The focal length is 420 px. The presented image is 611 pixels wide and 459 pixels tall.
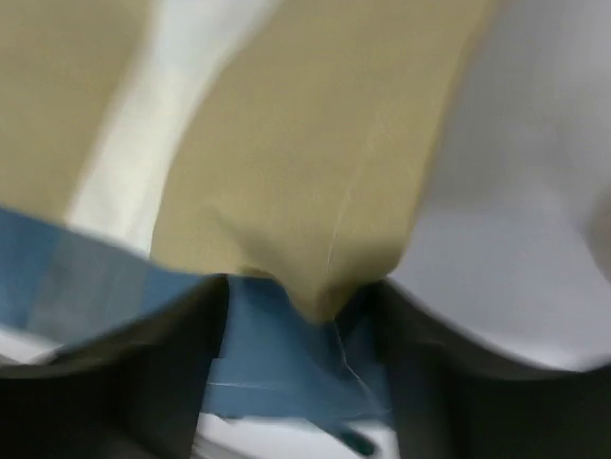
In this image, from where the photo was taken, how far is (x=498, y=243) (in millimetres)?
303

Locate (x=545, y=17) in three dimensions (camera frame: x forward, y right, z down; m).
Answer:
(0.271, 0.160, -0.141)

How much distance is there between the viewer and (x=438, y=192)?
31.2cm

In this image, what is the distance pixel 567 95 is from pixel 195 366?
29.1 centimetres

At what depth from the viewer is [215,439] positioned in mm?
427

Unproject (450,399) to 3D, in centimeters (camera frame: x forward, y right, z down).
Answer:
(5.9, 2.1, 2.4)

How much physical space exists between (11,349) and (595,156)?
0.65 meters

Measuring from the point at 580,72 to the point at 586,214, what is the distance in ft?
0.31

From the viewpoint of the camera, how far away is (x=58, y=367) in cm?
7.0

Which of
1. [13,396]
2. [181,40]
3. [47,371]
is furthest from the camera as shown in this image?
[181,40]

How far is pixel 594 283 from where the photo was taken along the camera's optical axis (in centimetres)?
28.5

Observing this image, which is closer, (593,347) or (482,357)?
(482,357)

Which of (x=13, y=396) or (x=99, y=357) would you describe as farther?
(x=99, y=357)

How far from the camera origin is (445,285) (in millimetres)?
321

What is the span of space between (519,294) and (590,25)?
186 millimetres

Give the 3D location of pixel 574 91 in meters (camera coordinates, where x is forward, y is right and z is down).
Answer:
(0.272, 0.180, -0.092)

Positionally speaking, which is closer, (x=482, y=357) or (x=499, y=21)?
(x=482, y=357)

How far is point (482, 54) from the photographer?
28.8cm

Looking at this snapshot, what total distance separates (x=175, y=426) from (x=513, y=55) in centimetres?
30.3

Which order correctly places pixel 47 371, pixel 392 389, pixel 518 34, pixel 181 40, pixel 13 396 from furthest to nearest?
pixel 181 40
pixel 518 34
pixel 392 389
pixel 47 371
pixel 13 396

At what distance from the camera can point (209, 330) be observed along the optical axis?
0.404ft

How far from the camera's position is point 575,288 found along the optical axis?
0.29m

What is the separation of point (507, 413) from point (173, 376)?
7.1 cm
